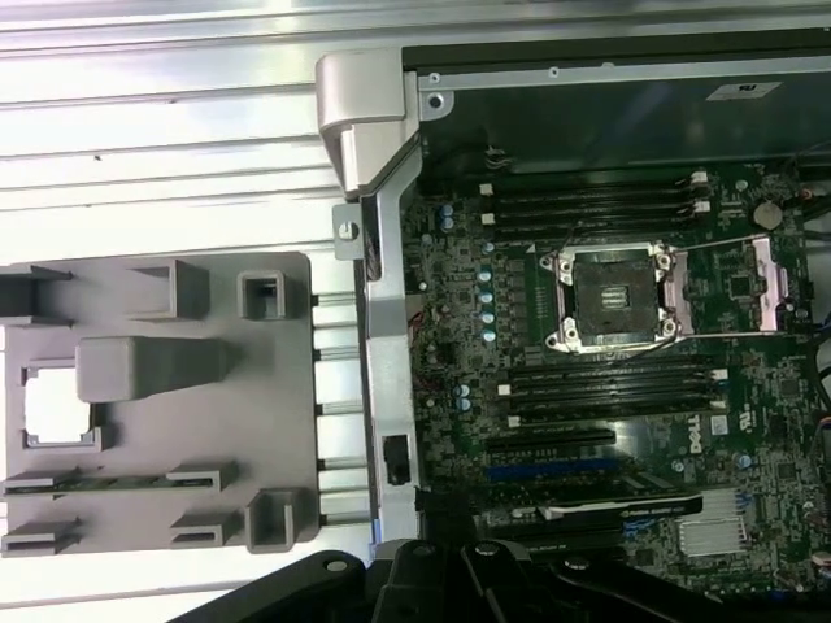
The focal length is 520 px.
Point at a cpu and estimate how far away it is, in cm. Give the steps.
Pixel: (59, 406)
Opposite edges: (57, 367), (57, 441)
Apparent size = 441 - 367 = 74 px
Actual size ~ 5.1 cm
Depth = focal length * actual size / apparent size = 520 * 5.1 / 74 = 35.8 cm
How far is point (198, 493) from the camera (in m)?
0.363
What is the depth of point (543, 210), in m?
0.361
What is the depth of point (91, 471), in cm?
36.2
